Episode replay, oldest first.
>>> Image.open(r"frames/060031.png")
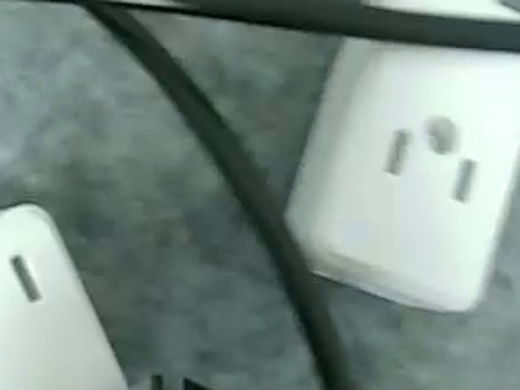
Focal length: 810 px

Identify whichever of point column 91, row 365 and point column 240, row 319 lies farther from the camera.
point column 240, row 319

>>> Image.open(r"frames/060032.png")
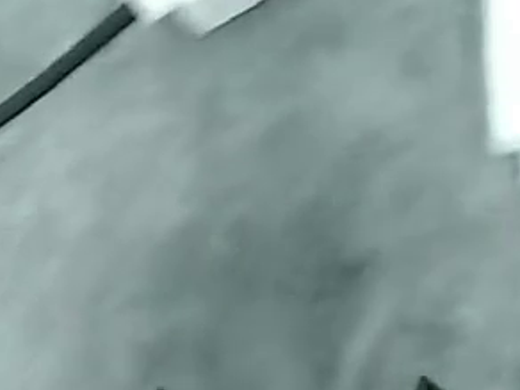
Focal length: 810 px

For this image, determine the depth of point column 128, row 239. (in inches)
7.1

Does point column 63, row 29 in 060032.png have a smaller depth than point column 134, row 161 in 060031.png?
No.

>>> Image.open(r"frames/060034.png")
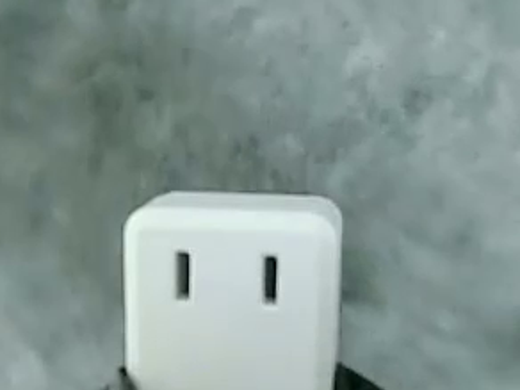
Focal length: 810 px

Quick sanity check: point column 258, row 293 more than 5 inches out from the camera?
No.

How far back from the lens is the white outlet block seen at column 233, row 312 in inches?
4.1

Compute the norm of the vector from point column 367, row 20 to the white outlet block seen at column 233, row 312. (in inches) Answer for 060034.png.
1.7

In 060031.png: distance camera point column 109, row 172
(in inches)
5.7

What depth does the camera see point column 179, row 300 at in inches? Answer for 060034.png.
4.1

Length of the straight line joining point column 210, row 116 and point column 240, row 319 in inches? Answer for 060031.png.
1.6

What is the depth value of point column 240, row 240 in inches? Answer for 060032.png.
7.1

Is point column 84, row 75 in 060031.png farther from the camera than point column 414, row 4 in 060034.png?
Yes.

